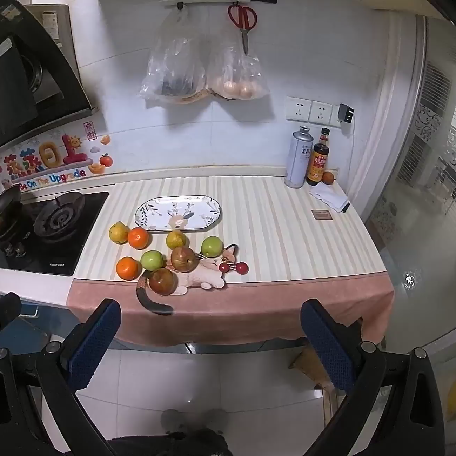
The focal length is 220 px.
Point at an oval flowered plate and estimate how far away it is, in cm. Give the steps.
Pixel: (178, 213)
Edges: (134, 215), (221, 212)
Size in pixels = √((221 - 134)² + (215 - 212)²) = 87 px
Real size ≈ 28.6 cm
Depth = focal length × real size / size in pixels = 220 × 28.6 / 87 = 72.3 cm
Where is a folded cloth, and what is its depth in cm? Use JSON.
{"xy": [329, 196], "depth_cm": 73.8}
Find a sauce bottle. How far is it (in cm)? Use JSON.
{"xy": [317, 161], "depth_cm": 71.9}
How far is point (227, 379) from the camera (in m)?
1.00
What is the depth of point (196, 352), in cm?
108.4
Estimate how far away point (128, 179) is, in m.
0.85
